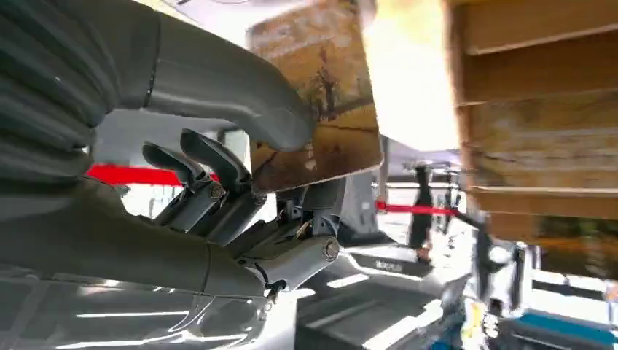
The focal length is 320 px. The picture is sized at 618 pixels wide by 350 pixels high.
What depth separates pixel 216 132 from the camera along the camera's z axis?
386.6 centimetres

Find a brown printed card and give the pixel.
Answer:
[321,94]

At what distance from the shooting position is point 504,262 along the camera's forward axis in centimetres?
167.1

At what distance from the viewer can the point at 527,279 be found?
1.723 m

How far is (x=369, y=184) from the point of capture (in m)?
1.506
